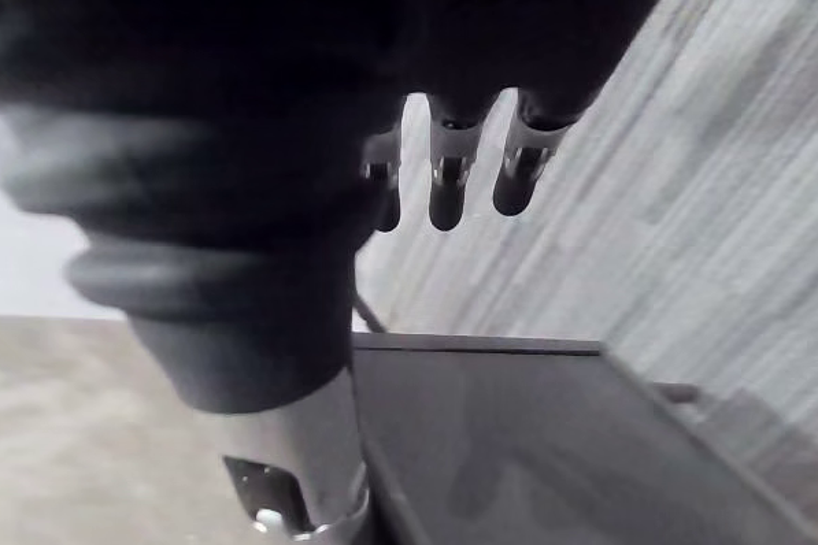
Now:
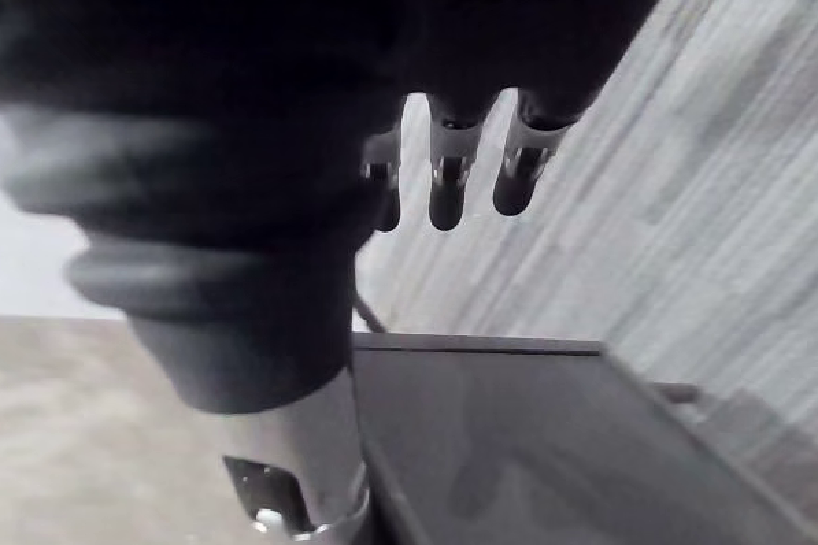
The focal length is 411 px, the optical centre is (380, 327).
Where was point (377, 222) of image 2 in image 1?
on the gripper
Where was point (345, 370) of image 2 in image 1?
on the gripper
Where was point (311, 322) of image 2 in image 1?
on the gripper
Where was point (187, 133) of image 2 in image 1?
on the gripper
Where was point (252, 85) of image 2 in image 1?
on the gripper
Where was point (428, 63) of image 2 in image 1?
on the gripper
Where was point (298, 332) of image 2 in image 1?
on the gripper
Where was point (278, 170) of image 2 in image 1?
on the gripper
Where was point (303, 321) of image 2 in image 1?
on the gripper
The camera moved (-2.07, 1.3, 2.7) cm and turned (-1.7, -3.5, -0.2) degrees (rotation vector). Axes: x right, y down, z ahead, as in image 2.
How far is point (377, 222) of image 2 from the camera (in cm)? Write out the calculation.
Same point in image 1: it moves with the camera, so can't triangulate
Depth by eye ~ 6.6 cm
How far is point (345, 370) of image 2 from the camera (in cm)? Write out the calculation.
Same point in image 1: it moves with the camera, so can't triangulate
Depth by eye ~ 7.6 cm
